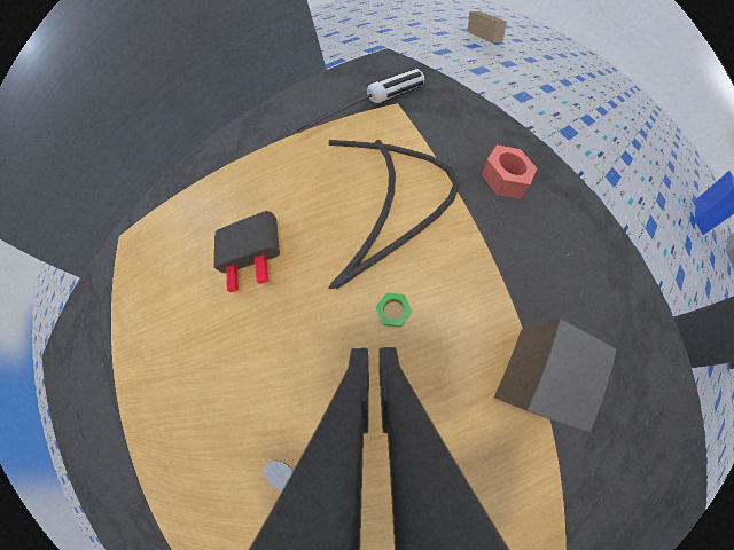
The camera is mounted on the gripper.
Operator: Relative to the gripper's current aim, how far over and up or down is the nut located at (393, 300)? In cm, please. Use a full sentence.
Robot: The gripper is lined up with the nut located at (393, 300) once it moves 1.1 cm right and 2.4 cm up.
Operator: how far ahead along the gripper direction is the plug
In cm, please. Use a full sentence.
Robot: For the fingertips to be even with the plug, the arm must advance 3.6 cm.
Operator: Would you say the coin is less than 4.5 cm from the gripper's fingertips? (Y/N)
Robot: N.
